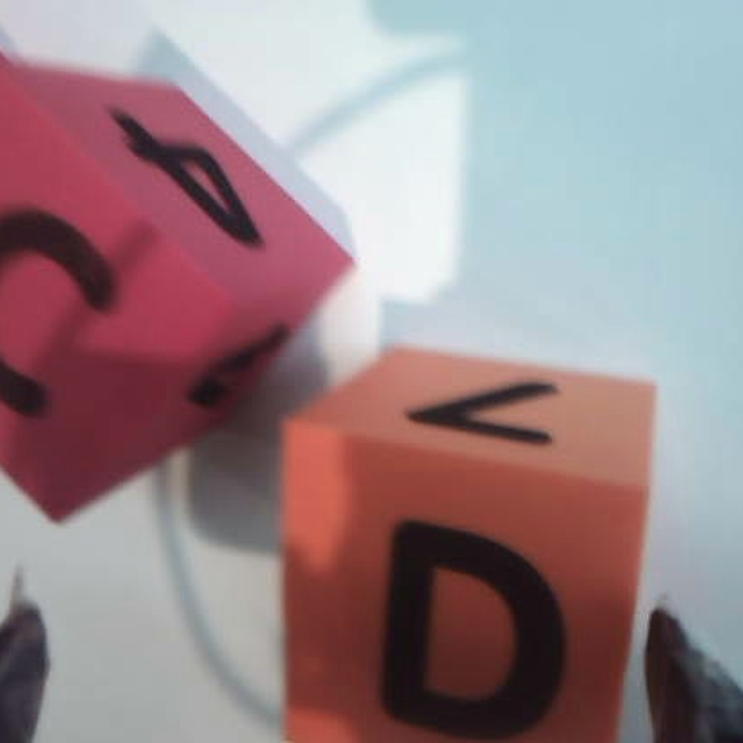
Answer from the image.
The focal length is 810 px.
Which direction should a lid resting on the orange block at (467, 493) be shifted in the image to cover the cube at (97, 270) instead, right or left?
left
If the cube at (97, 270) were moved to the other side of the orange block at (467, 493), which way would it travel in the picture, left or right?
right
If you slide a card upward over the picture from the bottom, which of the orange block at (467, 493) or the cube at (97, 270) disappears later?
the cube
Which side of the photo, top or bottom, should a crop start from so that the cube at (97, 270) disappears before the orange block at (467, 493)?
top
